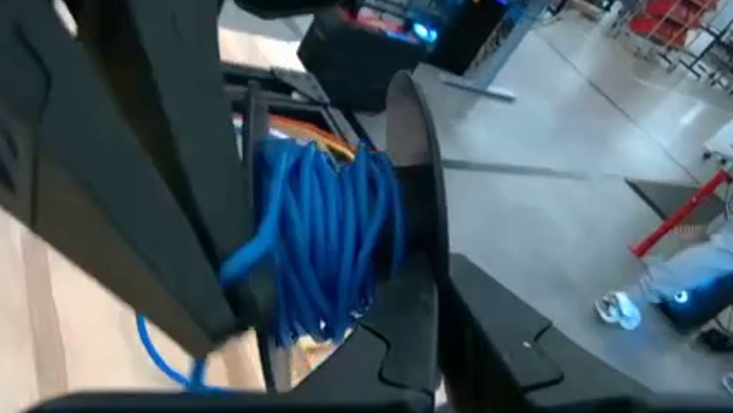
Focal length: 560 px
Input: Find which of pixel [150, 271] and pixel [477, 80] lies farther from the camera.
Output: pixel [477, 80]
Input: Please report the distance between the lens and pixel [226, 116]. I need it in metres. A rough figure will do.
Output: 0.1
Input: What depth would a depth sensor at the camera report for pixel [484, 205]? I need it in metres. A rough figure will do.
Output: 2.4
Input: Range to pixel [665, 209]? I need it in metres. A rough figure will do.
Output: 3.5
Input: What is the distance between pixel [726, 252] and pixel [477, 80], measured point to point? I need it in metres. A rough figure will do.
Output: 1.8
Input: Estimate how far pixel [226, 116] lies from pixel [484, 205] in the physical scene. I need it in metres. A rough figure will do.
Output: 2.4
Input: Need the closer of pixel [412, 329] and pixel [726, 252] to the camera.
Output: pixel [412, 329]
